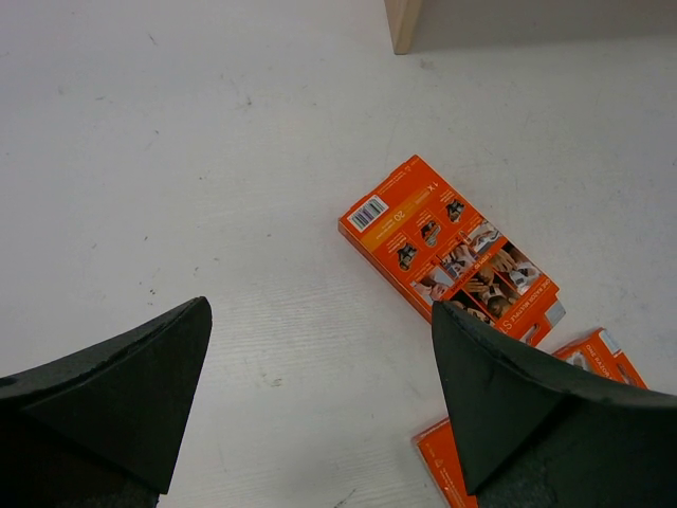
| the surface at (590, 64) camera depth (metres) | 0.454 |
| direct distance the surface at (178, 219)–the surface at (498, 79) (metres) | 0.360 |
| the surface at (498, 79)-the surface at (564, 307) closer to camera | surface at (564, 307) |
| the surface at (56, 478) depth (from camera) (metres) | 0.068 |
